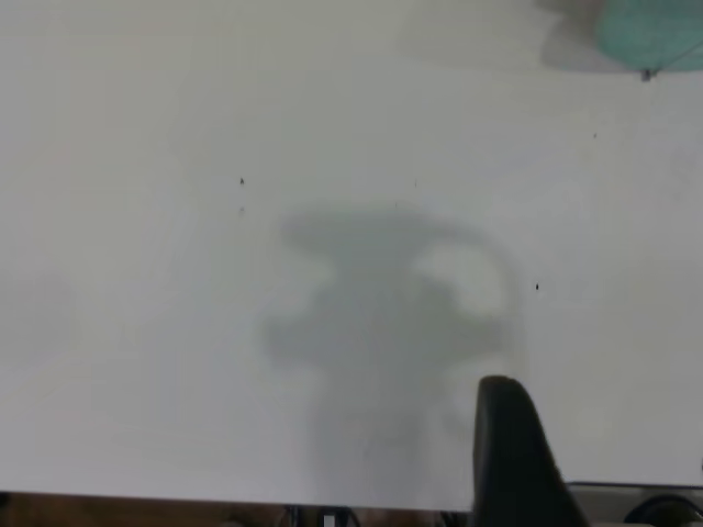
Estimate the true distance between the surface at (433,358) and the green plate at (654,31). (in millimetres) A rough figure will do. Approximately 247 millimeters
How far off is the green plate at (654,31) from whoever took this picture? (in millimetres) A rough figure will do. Approximately 398 millimeters
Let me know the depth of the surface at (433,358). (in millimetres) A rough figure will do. Approximately 472 millimeters
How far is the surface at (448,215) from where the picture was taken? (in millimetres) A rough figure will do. Approximately 469 millimeters
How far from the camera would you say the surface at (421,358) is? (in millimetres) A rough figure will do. Approximately 473 millimeters
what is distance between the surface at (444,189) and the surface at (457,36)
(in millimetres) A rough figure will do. Approximately 105 millimeters
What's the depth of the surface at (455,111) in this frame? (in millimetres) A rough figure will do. Approximately 468 millimeters
